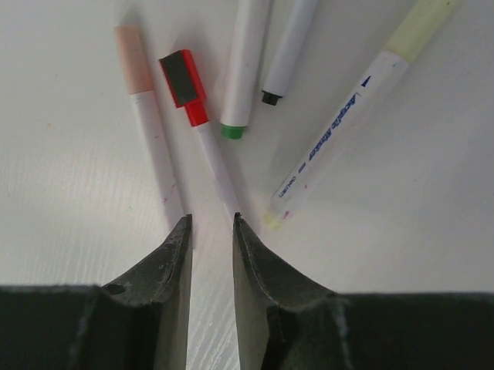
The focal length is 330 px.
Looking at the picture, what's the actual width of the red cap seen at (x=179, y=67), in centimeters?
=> around 1.5 cm
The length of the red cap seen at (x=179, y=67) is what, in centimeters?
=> around 3.4 cm
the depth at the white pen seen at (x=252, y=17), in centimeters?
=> around 14.2 cm
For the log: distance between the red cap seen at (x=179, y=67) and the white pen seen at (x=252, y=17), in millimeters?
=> around 38 mm
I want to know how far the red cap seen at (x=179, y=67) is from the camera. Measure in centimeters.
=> around 15.0 cm
